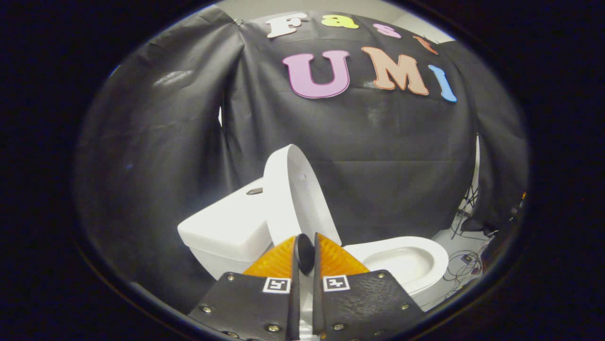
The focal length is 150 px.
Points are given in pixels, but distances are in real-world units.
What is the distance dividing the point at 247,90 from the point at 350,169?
0.68 metres

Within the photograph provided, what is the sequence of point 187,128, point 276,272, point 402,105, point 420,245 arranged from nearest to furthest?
point 276,272, point 420,245, point 187,128, point 402,105

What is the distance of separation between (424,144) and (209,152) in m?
1.02

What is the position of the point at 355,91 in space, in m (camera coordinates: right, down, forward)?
(0.225, -0.453, 0.583)

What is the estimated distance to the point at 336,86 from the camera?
1.938 ft

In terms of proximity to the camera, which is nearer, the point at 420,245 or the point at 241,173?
the point at 420,245

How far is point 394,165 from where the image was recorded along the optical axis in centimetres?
63.3

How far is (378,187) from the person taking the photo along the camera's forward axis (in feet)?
2.19

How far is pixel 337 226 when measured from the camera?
75.2 centimetres

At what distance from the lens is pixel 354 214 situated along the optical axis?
72.1 centimetres

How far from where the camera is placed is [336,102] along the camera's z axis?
614 mm

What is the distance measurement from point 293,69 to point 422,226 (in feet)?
3.94

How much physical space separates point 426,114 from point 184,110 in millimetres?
1134

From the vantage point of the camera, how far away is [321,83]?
0.60 meters

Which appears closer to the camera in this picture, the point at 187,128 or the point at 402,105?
the point at 187,128

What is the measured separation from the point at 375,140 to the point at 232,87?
0.77 m

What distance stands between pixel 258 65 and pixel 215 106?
1.162ft

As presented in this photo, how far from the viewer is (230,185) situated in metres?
0.68

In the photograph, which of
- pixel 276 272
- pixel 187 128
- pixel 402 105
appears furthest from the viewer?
pixel 402 105

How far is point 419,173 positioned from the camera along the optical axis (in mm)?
617

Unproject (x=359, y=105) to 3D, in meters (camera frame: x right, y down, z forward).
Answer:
(0.240, -0.368, 0.601)

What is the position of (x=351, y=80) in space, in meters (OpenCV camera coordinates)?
(0.209, -0.512, 0.568)
